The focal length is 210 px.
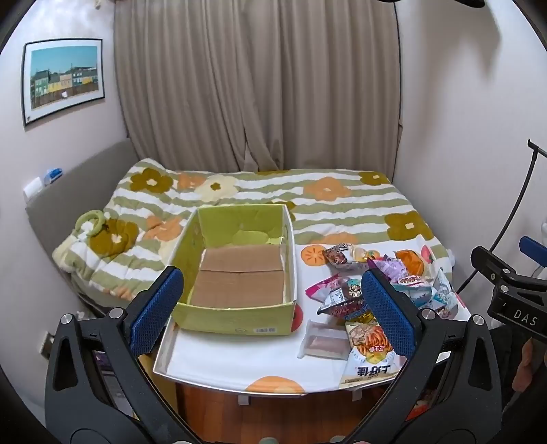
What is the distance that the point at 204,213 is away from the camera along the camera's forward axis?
0.562m

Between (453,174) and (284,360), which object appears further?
(453,174)

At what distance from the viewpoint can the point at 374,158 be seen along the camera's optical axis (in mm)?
1498

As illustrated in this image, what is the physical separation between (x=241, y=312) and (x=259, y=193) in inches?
39.38

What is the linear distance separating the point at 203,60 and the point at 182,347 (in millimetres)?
1579

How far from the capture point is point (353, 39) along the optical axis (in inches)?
40.61

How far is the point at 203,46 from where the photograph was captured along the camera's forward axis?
107.9 cm

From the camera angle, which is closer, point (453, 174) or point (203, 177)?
point (453, 174)

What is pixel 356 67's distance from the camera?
1.159 metres

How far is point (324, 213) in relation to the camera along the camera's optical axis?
105.6 centimetres

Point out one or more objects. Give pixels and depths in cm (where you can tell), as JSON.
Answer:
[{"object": "white packet picturing orange sticks", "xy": [371, 355], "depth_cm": 27.3}, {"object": "clear plastic tray", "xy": [323, 343]}, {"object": "green cardboard box", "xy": [236, 321], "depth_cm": 32.8}, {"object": "flowered green-striped quilt", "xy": [342, 208], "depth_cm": 108.6}, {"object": "small white table", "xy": [219, 362], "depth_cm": 31.4}]

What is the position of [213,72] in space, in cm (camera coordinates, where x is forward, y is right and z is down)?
(117.2, -41.0, -92.4)

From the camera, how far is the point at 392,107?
1226mm

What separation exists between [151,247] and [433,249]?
4.197 ft

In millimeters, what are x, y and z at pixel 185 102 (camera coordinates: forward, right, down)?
(1330, -654, -793)

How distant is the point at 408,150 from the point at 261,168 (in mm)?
1100

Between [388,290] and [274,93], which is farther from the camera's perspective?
[274,93]

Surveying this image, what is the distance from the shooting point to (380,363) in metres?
0.258
